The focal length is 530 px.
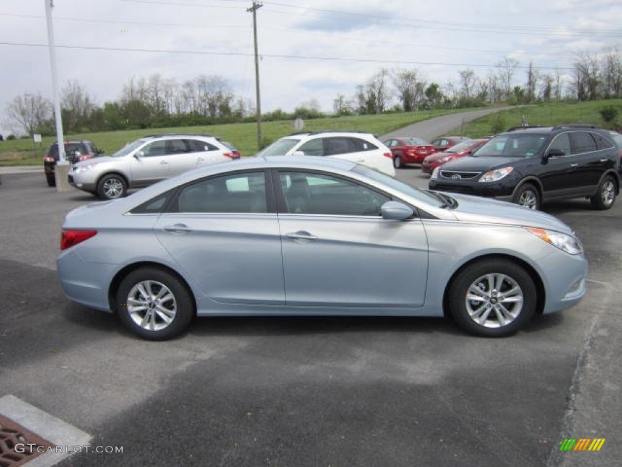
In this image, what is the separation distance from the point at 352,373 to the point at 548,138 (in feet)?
26.9

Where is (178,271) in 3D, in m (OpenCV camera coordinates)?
(-1.12, 0.32, 4.46)

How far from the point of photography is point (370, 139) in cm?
1282

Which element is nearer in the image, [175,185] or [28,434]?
[28,434]

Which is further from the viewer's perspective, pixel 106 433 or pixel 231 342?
pixel 231 342

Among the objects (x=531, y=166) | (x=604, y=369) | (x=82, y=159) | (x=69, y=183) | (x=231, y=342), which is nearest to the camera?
(x=604, y=369)

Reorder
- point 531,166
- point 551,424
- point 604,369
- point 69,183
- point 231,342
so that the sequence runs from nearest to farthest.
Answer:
point 551,424 < point 604,369 < point 231,342 < point 531,166 < point 69,183

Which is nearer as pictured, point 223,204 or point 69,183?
point 223,204

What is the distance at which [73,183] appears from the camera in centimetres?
1463

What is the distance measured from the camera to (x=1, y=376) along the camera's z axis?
157 inches

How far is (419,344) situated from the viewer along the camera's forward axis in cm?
436

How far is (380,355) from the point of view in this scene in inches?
164

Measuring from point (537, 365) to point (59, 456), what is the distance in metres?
3.28

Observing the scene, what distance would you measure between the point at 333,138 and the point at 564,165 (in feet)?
16.4

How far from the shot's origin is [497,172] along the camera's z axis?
9.51 meters

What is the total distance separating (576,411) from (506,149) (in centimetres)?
803

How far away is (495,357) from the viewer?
13.5ft

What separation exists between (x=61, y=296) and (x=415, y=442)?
4.42 m

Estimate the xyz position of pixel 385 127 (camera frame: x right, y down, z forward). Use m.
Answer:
(7.97, -11.29, 56.69)

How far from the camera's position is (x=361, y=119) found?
227 feet

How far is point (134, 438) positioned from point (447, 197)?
3.52 meters

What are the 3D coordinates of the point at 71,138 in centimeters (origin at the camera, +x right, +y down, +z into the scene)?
(-3004, -1184, 6631)

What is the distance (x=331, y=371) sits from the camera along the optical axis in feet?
12.9
